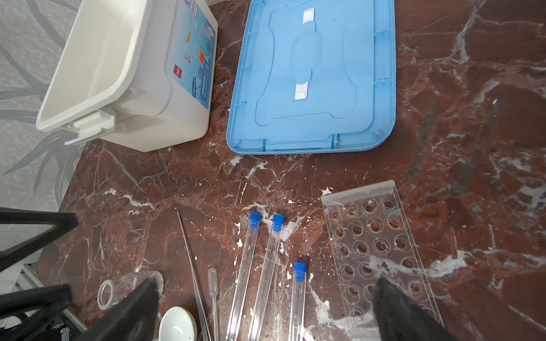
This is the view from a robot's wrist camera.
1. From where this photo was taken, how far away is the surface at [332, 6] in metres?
about 0.352 meters
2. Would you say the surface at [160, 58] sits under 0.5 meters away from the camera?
yes
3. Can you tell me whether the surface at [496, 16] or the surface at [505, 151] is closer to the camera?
the surface at [505, 151]
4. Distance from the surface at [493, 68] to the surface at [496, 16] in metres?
about 0.066 meters
